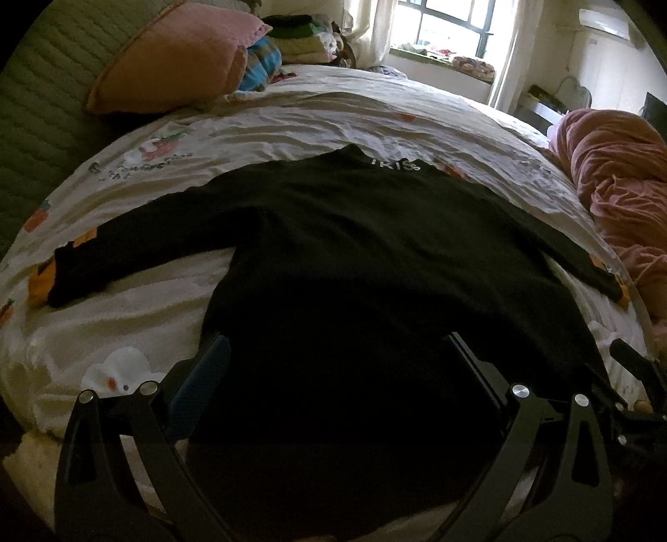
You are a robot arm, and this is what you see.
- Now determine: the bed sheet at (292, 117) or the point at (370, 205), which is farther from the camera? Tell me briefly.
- Farther: the bed sheet at (292, 117)
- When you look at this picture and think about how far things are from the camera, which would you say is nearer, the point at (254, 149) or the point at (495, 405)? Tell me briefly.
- Looks like the point at (495, 405).
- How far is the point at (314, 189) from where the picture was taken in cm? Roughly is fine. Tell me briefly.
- I'd say 32 centimeters.
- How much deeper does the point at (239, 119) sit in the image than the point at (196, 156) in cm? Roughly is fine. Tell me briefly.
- Just about 12 centimeters.
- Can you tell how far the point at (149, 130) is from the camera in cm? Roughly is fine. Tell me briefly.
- Depth: 42 centimeters.
